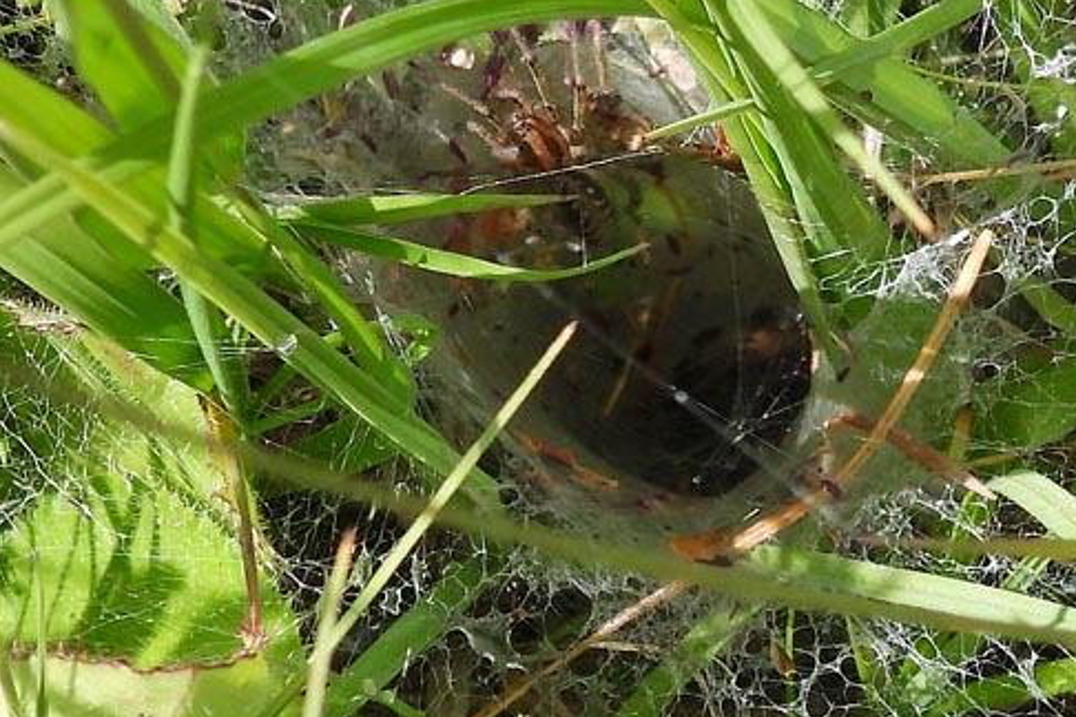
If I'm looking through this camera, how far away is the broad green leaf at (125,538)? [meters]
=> 0.234
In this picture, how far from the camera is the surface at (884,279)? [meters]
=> 0.218
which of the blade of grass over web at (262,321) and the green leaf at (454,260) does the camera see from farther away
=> green leaf
